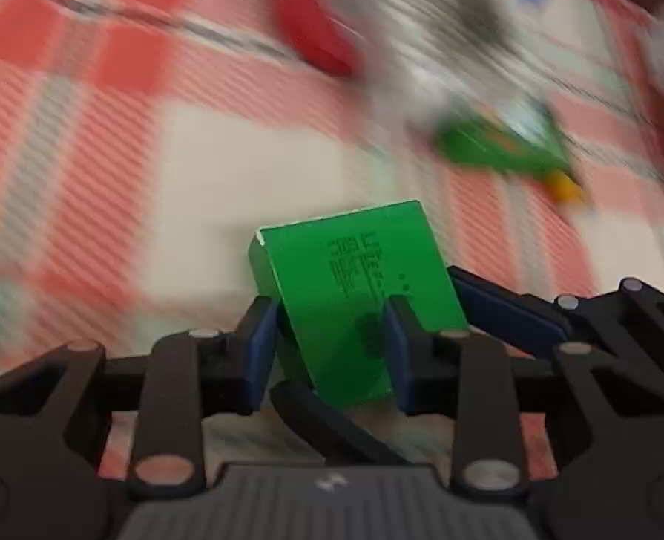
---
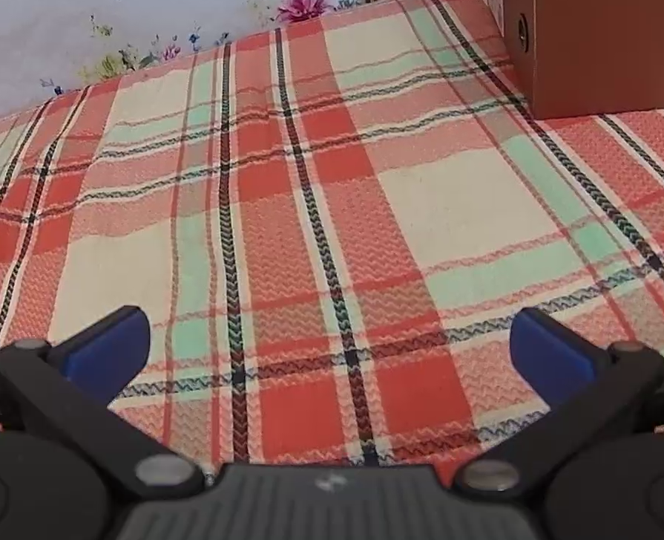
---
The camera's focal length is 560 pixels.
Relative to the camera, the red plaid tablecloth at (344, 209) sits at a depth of 28.8 centimetres.
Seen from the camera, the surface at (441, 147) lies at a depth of 30.9 centimetres.
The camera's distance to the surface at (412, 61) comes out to 38.1 centimetres.
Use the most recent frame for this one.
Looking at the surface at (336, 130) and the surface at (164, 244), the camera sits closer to the surface at (164, 244).
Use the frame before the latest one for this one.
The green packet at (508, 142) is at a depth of 21.9 centimetres.
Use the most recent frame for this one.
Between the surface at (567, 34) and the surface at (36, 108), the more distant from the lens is the surface at (36, 108).
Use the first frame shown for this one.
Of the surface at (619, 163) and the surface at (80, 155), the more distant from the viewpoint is the surface at (619, 163).
